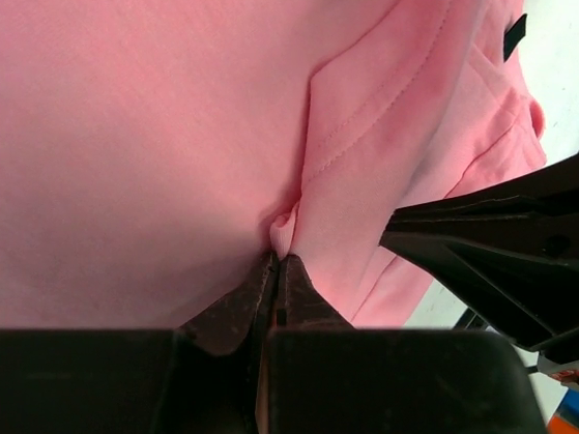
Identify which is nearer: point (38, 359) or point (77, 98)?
point (38, 359)

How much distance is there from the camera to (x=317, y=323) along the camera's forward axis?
8.4cm

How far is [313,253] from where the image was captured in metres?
0.144

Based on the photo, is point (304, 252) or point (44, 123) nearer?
point (44, 123)

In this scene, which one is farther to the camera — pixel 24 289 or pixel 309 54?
pixel 309 54

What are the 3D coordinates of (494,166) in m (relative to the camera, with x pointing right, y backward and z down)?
(0.118, -0.231, -0.029)

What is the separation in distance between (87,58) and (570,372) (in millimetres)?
179

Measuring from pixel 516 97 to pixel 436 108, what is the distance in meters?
0.116

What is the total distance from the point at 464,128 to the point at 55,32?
0.183m

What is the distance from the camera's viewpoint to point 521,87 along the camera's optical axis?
0.732 feet

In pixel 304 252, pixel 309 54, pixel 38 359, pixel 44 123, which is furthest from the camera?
pixel 304 252

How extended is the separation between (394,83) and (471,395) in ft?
0.383

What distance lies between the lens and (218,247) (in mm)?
126

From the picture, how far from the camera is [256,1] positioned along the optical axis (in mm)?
99

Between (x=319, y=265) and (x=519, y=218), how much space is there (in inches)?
2.75

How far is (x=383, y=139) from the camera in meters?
0.129

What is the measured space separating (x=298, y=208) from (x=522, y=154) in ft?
0.594

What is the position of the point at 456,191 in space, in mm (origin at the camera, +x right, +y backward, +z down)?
(93, -225, -14)

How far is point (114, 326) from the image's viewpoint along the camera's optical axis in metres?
0.111

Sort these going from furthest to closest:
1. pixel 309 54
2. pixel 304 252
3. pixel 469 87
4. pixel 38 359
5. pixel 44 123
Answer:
pixel 469 87 → pixel 304 252 → pixel 309 54 → pixel 44 123 → pixel 38 359

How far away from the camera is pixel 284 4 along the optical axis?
0.345 feet

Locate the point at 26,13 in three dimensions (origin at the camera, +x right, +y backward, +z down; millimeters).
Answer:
(-45, -70, -35)

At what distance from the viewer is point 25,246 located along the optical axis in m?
0.086
